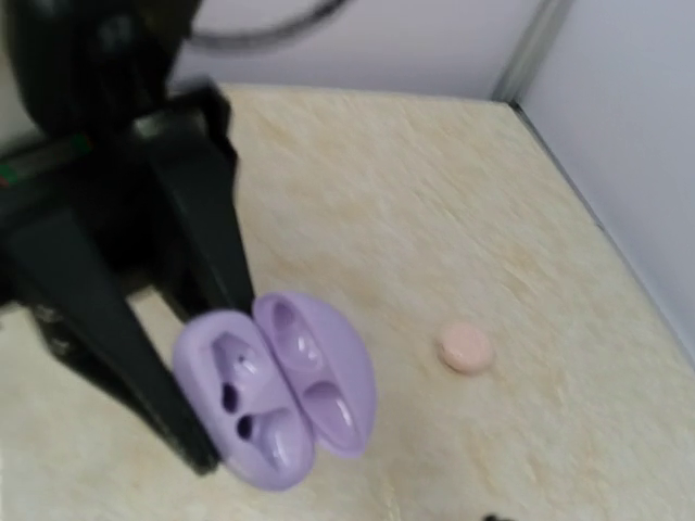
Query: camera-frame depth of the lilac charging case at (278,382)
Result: 0.135 m
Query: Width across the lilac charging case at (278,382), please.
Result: 0.044 m
